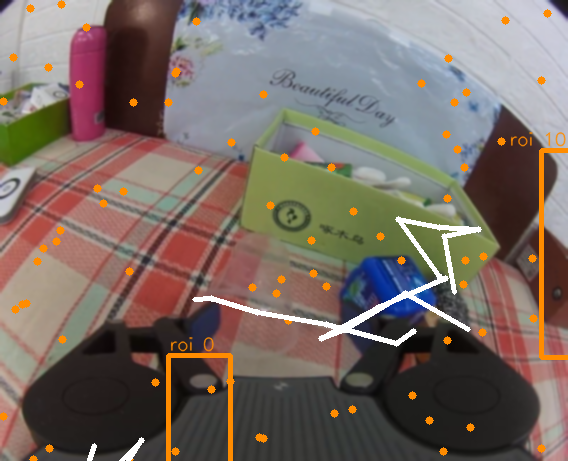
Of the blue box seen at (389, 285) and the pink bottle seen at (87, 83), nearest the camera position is the blue box.
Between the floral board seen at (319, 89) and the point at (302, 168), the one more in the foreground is the point at (302, 168).
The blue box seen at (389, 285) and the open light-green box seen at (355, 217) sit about 7.5cm from each other.
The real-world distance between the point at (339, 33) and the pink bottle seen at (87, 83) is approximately 37.6cm.
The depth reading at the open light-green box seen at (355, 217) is 23.2cm.
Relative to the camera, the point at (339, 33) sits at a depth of 25.3cm.
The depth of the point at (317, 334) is 20.0cm.
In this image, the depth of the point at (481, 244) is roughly 22.1cm.
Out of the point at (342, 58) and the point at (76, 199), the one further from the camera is the point at (342, 58).
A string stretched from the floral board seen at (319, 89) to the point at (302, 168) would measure 17.4cm.
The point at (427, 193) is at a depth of 35.9cm.
